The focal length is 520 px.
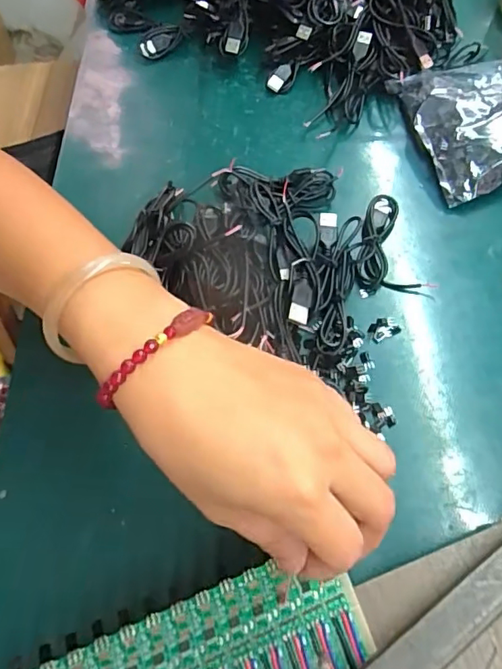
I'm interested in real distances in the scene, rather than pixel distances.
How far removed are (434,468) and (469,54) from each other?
37.4 centimetres

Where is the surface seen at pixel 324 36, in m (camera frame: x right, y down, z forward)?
(0.069, -0.278, 0.442)

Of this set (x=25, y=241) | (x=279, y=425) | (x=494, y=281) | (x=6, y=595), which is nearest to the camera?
(x=279, y=425)

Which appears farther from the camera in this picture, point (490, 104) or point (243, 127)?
point (243, 127)

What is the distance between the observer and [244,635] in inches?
10.78

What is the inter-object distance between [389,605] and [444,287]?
205mm

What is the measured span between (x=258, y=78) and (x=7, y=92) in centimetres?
52.3

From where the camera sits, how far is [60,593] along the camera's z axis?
312 mm

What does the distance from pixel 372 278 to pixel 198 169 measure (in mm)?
172

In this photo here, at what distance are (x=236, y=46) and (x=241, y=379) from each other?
363 mm

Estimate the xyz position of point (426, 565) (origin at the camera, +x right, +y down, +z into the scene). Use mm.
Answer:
(90, 113, 282)

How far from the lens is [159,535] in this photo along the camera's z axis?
31.9 centimetres

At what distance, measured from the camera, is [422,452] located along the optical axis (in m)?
0.33

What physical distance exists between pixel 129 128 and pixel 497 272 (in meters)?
0.33

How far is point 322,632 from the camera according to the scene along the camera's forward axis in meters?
0.27

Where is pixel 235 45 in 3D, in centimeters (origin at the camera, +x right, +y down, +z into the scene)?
(-1.5, -27.2, 45.2)

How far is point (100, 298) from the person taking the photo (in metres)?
0.24

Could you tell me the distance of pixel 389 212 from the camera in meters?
0.40

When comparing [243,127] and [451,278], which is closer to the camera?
[451,278]

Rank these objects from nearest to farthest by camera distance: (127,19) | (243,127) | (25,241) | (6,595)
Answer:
1. (25,241)
2. (6,595)
3. (243,127)
4. (127,19)

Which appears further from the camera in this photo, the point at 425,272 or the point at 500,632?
the point at 425,272

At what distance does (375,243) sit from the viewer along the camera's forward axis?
37.5cm

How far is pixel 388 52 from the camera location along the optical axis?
43.2 centimetres
